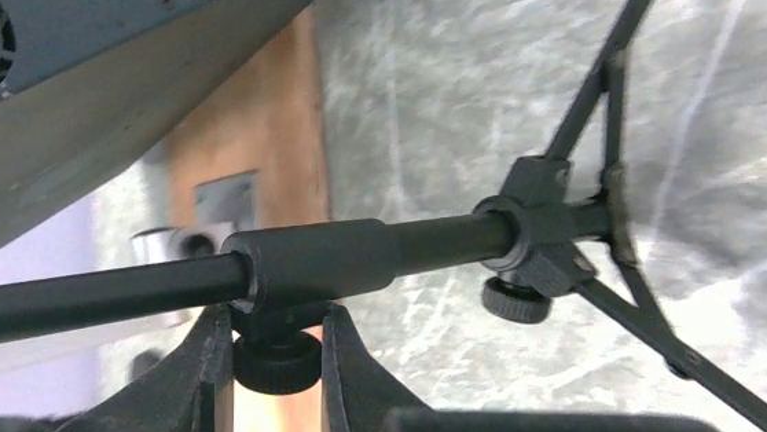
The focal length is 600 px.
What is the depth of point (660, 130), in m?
0.20
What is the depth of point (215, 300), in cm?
13.5
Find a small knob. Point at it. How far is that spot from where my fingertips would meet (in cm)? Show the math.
Where the fingertips would meet: at (284, 311), depth ≈ 14.9 cm
Small knob: at (513, 301), depth ≈ 19.4 cm
Ahead = object depth - fingertip depth = 19.4 - 14.9 = 4.5 cm
Right of the fingertips ≈ 7.3 cm
Down from the fingertips ≈ 0.3 cm
Straight-line distance = √(ahead² + right² + down²) = √(4.5² + 7.3² + 0.3²) = 8.6 cm
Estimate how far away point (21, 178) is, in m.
0.28
